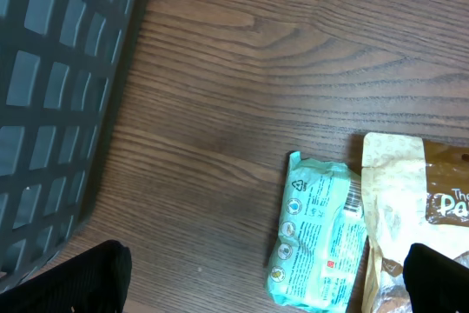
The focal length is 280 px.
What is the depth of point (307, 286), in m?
0.226
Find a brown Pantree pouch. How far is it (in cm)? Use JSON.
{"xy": [453, 209], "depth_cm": 19.1}
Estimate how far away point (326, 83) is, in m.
0.241
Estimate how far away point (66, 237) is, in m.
0.227
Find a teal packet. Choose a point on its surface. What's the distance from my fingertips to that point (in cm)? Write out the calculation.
Where the fingertips would meet: pixel (260, 257), depth ≈ 9.5 cm
Teal packet: pixel (319, 235), depth ≈ 22.6 cm
Forward = object depth - fingertip depth = 22.6 - 9.5 = 13.1 cm
Right of the fingertips ≈ 4.6 cm
Down from the fingertips ≈ 2.9 cm
Straight-line distance = sqrt(forward^2 + right^2 + down^2) = sqrt(13.1^2 + 4.6^2 + 2.9^2) = 14.2 cm
